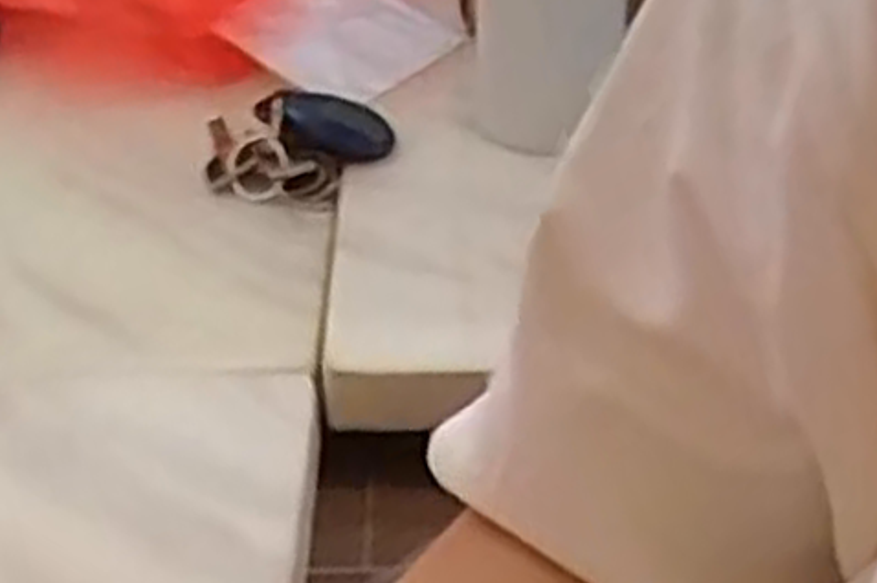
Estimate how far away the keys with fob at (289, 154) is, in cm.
65.6
